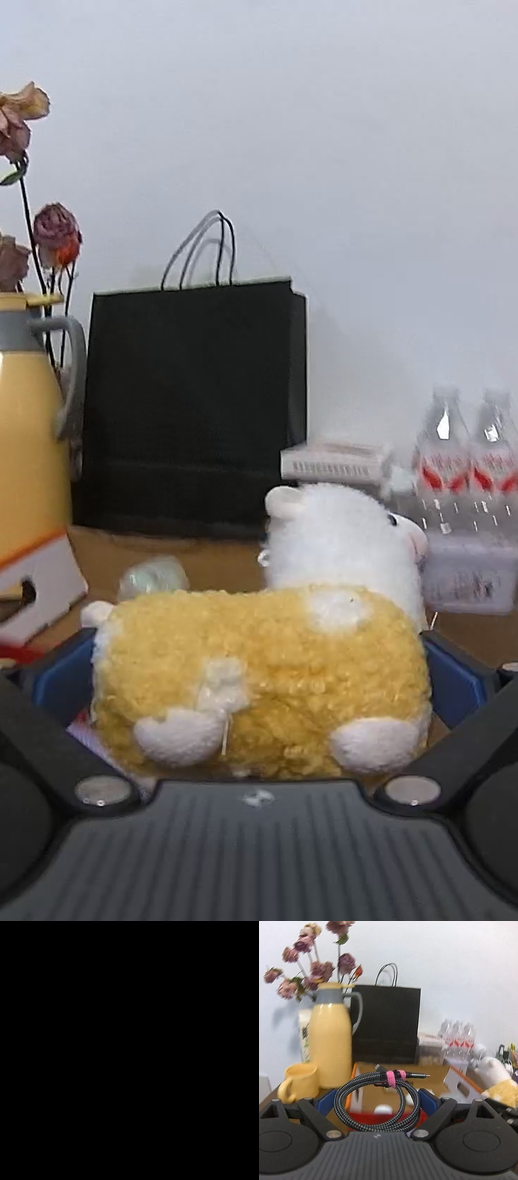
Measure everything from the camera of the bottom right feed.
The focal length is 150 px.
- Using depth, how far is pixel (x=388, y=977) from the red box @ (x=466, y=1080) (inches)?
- About 19.4 in.
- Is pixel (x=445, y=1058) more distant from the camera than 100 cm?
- No.
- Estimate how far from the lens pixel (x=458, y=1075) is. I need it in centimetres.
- About 43.1 cm.
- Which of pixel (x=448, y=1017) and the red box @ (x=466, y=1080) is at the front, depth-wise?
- The red box @ (x=466, y=1080).
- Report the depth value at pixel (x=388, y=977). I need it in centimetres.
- About 58.0 cm.
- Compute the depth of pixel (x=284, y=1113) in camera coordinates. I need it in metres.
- About 0.064 m.
